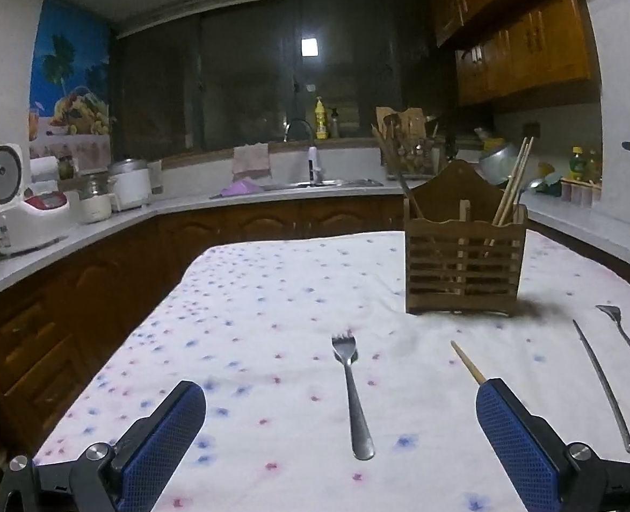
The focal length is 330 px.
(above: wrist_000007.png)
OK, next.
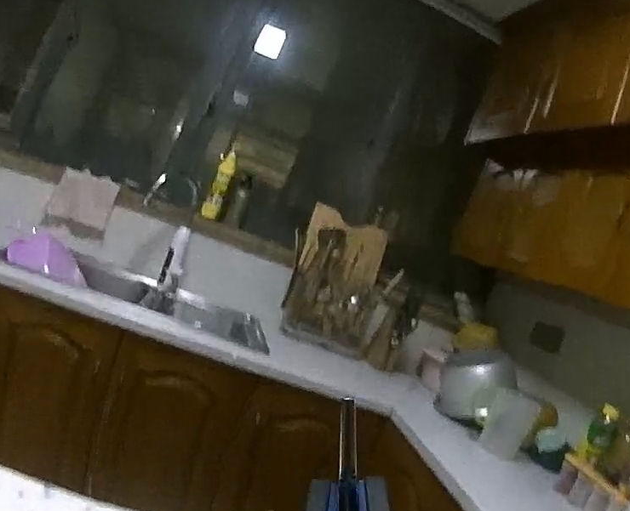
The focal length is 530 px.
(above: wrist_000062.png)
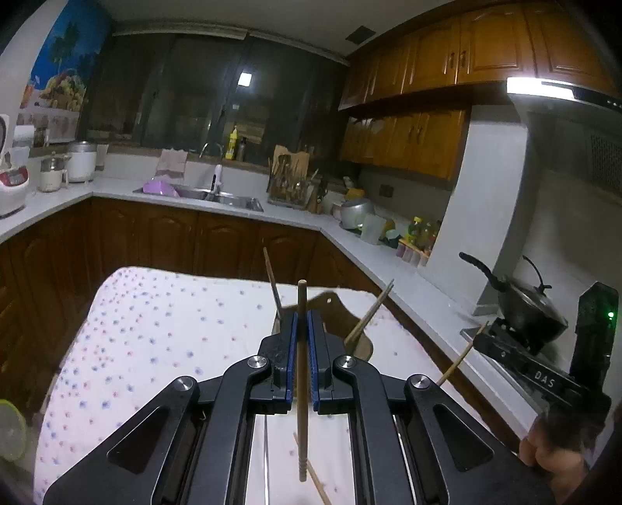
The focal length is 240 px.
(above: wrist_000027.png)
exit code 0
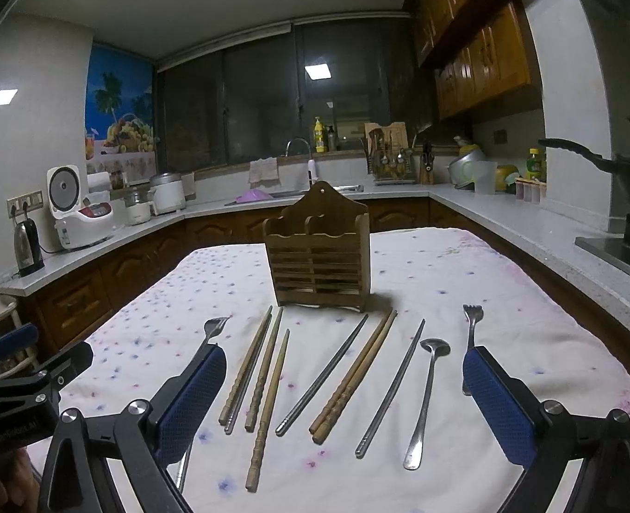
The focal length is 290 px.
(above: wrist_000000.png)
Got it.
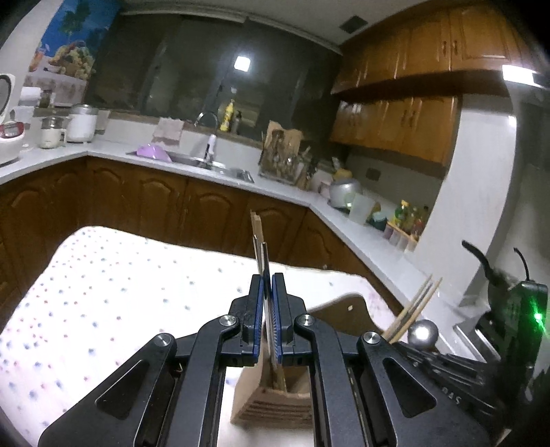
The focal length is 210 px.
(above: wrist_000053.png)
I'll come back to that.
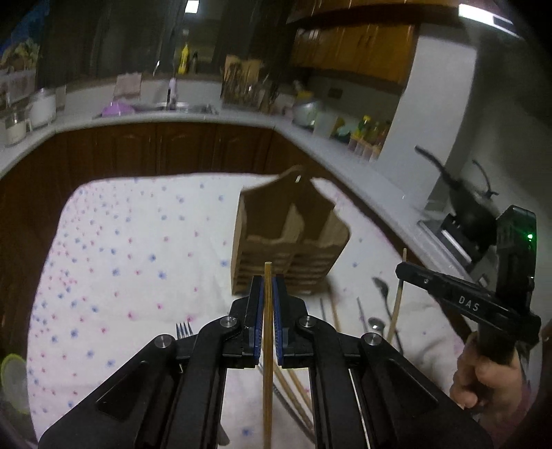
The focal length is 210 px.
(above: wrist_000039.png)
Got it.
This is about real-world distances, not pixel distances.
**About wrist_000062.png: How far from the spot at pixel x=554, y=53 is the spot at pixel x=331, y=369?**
~1.261 m

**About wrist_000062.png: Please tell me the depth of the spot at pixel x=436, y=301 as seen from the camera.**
2.018 m from the camera.

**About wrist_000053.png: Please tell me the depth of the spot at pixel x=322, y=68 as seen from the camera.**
I'd estimate 1.526 m.

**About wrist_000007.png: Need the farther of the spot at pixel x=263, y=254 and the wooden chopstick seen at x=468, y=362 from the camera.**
The spot at pixel x=263, y=254, I'd say.

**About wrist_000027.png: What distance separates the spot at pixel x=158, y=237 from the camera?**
The camera is 1.187 m from the spot at pixel x=158, y=237.

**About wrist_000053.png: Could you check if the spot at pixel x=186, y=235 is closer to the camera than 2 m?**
Yes.

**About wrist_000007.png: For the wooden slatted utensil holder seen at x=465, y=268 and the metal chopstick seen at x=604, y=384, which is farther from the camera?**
Probably the wooden slatted utensil holder.

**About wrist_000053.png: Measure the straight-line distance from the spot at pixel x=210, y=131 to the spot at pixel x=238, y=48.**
About 0.860 m.

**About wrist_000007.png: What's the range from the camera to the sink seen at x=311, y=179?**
The depth is 1.798 m.

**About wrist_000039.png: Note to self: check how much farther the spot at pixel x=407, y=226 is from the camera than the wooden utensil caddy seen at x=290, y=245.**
Close to 0.266 m.

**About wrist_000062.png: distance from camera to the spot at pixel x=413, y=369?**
About 1.848 m.

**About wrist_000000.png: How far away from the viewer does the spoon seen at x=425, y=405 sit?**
About 0.219 m.

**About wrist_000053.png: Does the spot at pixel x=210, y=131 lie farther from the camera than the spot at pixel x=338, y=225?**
Yes.

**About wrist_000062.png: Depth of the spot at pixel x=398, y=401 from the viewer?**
1.387 m from the camera.

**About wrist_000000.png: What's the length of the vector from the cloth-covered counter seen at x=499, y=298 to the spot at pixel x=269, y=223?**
I'd say 0.373 m.

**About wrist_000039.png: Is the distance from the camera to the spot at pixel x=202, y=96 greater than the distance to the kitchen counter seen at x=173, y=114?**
Yes.

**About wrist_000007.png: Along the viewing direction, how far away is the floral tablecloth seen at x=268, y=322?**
0.390 m.

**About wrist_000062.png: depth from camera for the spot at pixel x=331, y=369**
Roughly 1.455 m.

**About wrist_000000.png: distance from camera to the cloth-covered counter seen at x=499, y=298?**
About 0.368 m from the camera.

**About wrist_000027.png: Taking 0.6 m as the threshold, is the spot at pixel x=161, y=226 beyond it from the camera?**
Yes.

